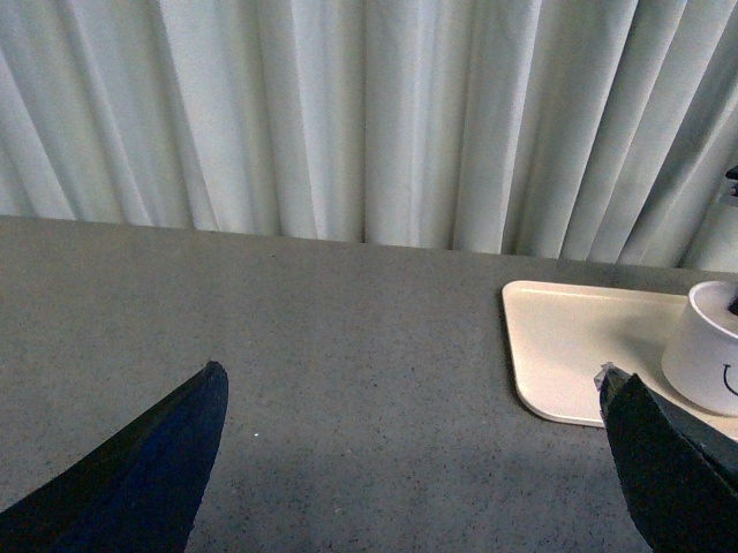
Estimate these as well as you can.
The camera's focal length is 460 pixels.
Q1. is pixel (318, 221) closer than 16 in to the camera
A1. No

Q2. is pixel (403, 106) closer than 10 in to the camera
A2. No

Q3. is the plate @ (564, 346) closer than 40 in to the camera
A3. Yes

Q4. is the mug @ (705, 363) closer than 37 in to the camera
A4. Yes

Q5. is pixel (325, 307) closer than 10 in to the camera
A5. No

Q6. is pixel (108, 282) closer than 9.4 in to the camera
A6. No

